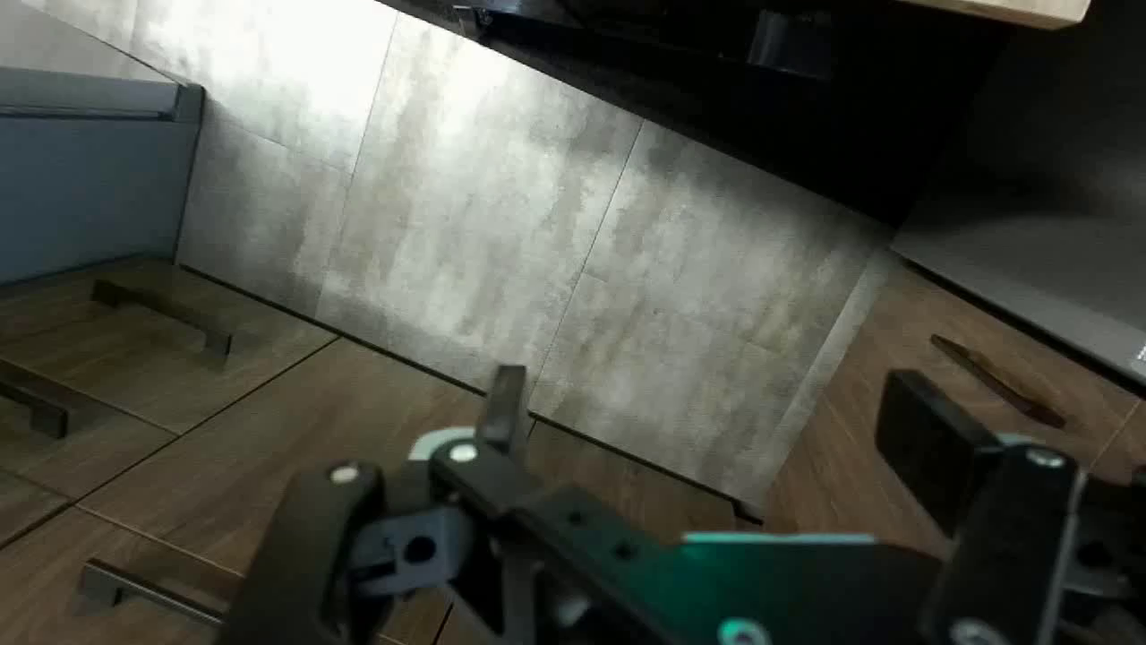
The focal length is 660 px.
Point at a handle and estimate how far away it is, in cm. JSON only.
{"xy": [109, 294], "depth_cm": 100.0}
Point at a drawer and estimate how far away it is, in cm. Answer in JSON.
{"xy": [69, 462], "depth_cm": 70.0}
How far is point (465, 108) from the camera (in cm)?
115.0
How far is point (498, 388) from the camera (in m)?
0.14
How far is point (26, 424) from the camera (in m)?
0.72
